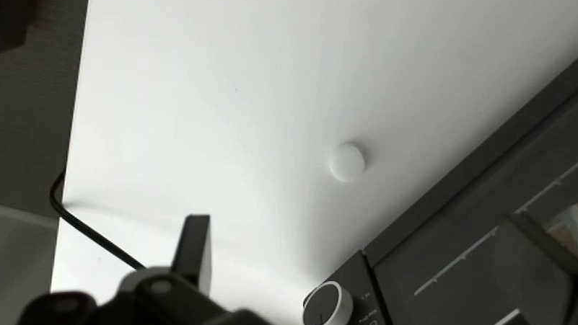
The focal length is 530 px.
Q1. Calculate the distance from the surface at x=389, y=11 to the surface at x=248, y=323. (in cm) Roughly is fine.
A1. Roughly 32 centimeters.

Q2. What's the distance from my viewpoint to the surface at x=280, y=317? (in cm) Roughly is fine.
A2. Roughly 47 centimeters.

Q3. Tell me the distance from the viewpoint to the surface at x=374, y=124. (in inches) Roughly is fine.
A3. Roughly 16 inches.

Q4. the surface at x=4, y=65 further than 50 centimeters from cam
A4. Yes.

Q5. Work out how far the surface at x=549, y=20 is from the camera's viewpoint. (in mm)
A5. Roughly 370 millimeters.

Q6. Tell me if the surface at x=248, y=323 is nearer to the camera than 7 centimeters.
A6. No.

